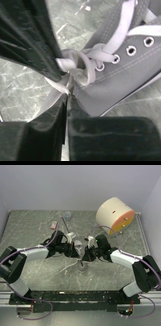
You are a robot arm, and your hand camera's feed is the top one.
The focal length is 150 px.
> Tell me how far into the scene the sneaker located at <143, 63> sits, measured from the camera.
5 in.
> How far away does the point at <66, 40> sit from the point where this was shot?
9 in.
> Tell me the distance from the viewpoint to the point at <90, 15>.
8 in.
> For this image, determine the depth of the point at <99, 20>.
8 in.
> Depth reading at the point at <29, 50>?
4 in.
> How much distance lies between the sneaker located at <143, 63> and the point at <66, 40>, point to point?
5 in.
